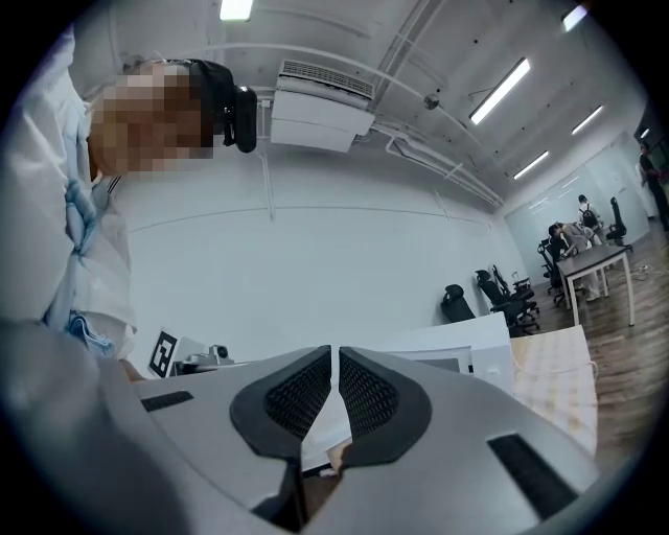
From the viewpoint of this photo, the microwave located at (460, 351) is 0.32 m away.
From the lens, the point at (411, 207) is about 1.91 m away.
In camera coordinates, the point at (203, 318) has a depth of 0.79 m.
